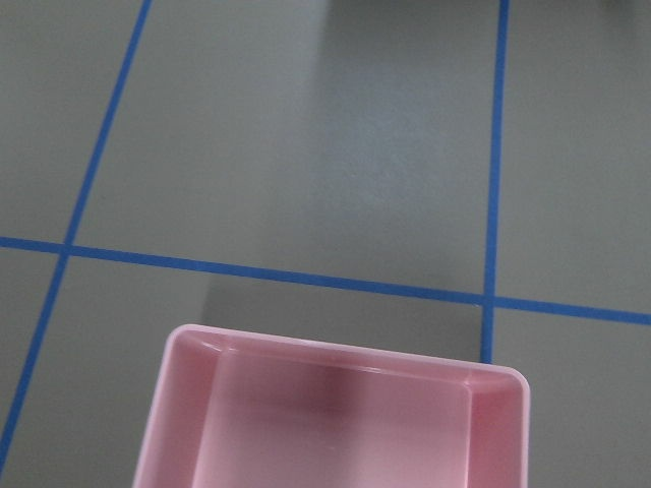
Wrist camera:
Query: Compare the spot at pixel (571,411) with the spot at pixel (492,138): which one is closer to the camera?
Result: the spot at pixel (571,411)
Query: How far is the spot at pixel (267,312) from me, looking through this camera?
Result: ~42 cm
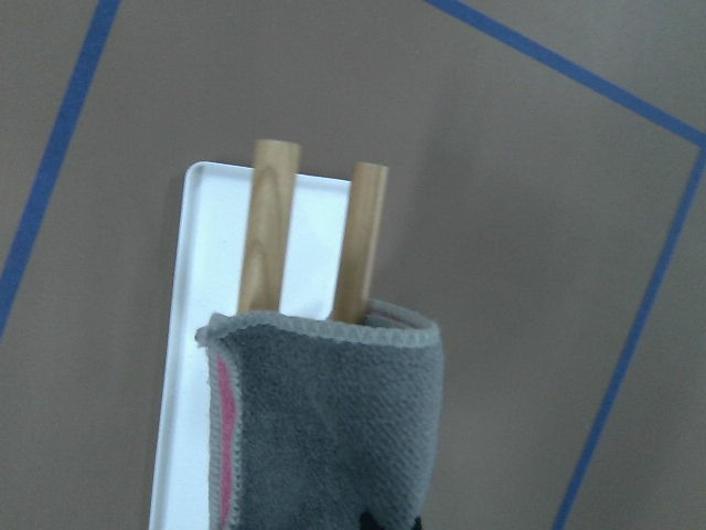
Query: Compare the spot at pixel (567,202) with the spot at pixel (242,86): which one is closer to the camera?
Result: the spot at pixel (242,86)
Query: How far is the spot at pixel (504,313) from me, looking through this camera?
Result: ~32 cm
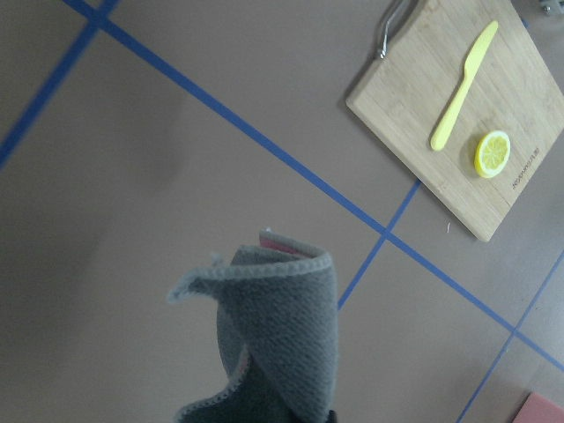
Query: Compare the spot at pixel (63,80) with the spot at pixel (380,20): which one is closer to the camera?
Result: the spot at pixel (63,80)
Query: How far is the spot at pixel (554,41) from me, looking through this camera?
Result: ~57 cm
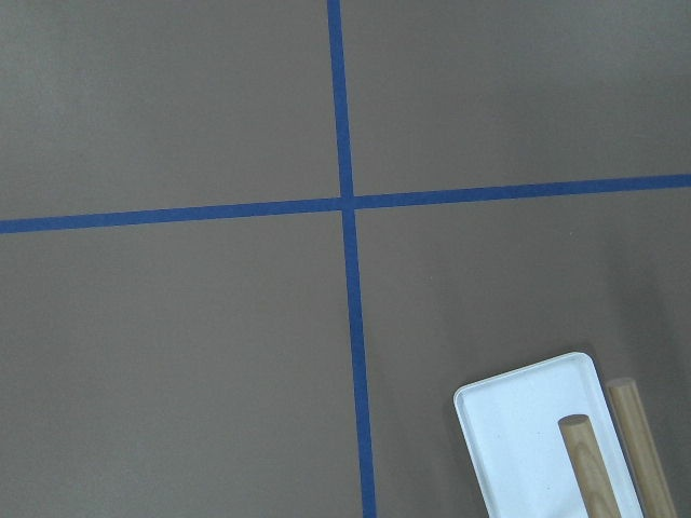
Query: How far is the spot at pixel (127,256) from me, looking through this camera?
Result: ~38 cm
